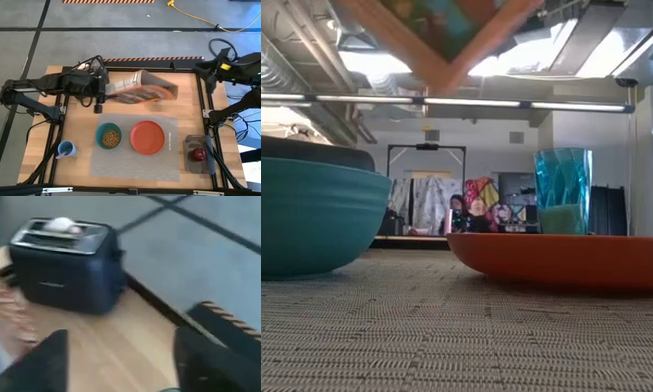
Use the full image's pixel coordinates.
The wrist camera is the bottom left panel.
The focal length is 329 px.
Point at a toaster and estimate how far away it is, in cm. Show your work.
Pixel: (66, 262)
Edges: (11, 255), (124, 273)
Apparent size = sqrt((124 - 11)^2 + (273 - 255)^2) = 114 px
Real size ≈ 25.1 cm
Distance = focal length * real size / apparent size = 329 * 25.1 / 114 = 72.4 cm
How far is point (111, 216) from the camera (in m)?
2.611
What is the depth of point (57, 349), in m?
0.087
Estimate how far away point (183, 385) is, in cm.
9.5
